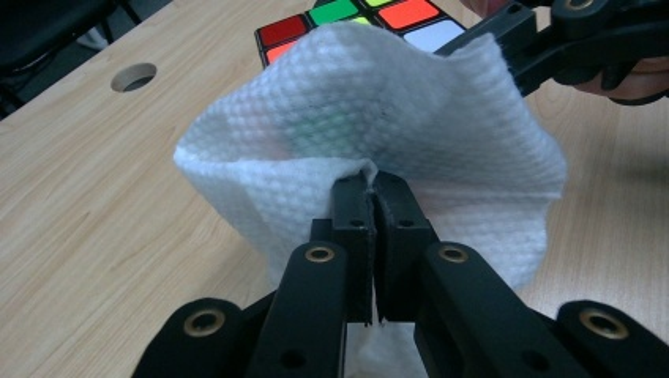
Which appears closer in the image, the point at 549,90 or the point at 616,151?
the point at 616,151

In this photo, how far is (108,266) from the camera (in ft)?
0.763

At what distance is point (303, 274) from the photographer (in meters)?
0.065

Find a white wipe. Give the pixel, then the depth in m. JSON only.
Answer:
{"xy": [379, 101], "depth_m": 0.098}

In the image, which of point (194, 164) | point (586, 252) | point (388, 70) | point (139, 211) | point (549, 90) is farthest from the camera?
point (549, 90)

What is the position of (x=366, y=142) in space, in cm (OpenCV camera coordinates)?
(1.0, -1.5, 11.0)

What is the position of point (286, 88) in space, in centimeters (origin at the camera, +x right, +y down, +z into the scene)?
(-1.4, -2.9, 9.8)

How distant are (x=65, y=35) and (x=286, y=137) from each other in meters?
1.096

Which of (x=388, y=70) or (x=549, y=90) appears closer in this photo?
(x=388, y=70)

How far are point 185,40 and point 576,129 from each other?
40.4 centimetres

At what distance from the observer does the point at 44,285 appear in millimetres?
230

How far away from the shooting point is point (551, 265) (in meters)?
0.198

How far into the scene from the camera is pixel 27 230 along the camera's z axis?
0.260 metres

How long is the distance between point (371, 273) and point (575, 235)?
186 millimetres

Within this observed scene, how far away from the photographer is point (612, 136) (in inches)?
9.66

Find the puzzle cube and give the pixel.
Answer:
(355, 16)

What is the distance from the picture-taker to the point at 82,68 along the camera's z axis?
38.9cm

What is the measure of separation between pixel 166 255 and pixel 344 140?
180 millimetres

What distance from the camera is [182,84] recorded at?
1.139ft
